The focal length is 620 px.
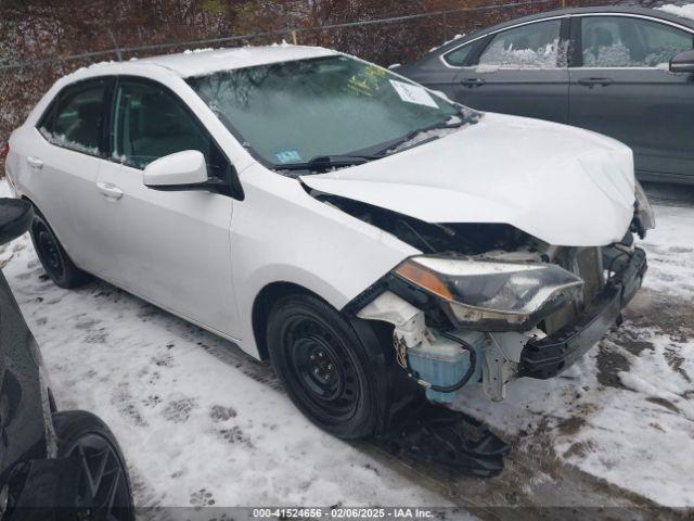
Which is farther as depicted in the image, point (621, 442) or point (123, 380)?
point (123, 380)

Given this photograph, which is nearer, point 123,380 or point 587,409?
point 587,409

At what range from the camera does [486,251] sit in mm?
2590

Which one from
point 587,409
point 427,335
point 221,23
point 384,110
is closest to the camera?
point 427,335

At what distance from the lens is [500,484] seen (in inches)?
103

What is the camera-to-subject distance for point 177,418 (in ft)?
10.5

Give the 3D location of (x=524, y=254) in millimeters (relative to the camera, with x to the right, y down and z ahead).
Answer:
(718, -24, 2520)

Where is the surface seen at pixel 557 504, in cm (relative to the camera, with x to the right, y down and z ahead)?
(84, 97, 249)

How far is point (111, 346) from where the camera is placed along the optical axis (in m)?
3.96

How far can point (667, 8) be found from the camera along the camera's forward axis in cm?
512

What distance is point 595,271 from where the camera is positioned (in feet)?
9.37

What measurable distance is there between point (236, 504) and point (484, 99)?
15.0 ft

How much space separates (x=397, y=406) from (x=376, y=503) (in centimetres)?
40

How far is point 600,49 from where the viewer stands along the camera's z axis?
17.7 feet

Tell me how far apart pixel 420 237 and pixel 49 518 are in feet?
5.25

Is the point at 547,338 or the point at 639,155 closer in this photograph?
the point at 547,338

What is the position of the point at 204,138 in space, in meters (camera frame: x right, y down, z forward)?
(-0.71, -0.61, 3.11)

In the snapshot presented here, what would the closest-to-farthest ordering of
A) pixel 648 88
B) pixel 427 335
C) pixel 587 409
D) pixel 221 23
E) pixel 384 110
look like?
pixel 427 335
pixel 587 409
pixel 384 110
pixel 648 88
pixel 221 23

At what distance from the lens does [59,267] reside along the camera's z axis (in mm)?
4844

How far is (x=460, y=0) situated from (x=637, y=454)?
1042 cm

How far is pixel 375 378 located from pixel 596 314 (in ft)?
3.18

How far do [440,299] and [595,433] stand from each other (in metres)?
1.13

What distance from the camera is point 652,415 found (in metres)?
2.89
